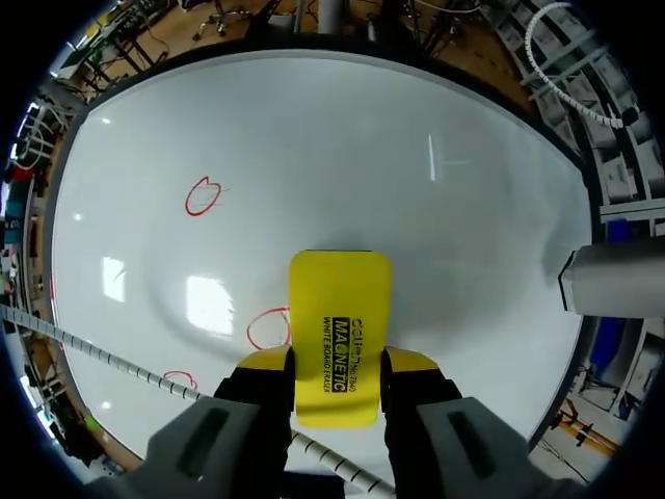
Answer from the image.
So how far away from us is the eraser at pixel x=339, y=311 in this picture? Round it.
I'd estimate 0.10 m.

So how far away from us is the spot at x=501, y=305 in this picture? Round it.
I'd estimate 0.15 m.

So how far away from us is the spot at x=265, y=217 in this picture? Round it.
I'd estimate 0.14 m.

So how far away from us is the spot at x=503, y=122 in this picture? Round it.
I'd estimate 0.15 m.

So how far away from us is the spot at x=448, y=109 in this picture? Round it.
I'd estimate 0.15 m.

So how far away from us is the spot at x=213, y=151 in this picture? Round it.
I'd estimate 0.13 m.

